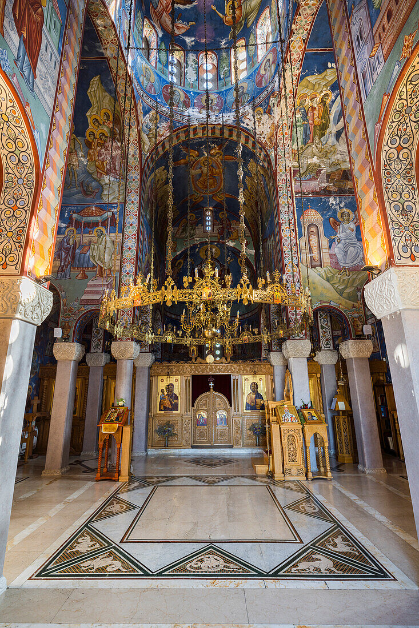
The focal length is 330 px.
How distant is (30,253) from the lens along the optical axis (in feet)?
13.9

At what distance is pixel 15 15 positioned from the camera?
3.89 metres

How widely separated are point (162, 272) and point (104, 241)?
242 inches

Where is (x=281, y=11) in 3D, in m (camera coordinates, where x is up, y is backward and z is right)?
(8.64, -9.31, 2.05)

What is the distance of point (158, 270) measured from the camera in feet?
52.1

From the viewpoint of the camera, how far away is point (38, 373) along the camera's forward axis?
46.5ft

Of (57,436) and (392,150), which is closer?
(392,150)

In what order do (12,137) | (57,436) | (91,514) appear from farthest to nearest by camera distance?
1. (57,436)
2. (91,514)
3. (12,137)

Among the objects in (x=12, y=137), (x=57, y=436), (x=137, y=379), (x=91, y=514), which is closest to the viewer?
(x=12, y=137)

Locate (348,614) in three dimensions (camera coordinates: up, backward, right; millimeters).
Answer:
(-3006, -3264, 1393)

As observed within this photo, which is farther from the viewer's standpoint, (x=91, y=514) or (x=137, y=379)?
(x=137, y=379)

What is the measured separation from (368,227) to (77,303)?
8.98 m

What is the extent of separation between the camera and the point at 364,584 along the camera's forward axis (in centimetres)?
379

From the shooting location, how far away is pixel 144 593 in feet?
12.0

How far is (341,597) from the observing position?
3537 millimetres

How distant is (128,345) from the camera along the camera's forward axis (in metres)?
10.2

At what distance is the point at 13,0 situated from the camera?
3.85m

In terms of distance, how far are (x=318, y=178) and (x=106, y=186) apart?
718cm

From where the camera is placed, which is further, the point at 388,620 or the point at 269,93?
the point at 269,93

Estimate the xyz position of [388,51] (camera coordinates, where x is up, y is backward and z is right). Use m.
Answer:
(3.33, -4.14, 2.27)

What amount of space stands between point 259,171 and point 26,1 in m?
9.48

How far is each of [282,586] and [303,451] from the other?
17.7ft

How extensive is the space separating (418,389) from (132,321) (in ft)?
25.0
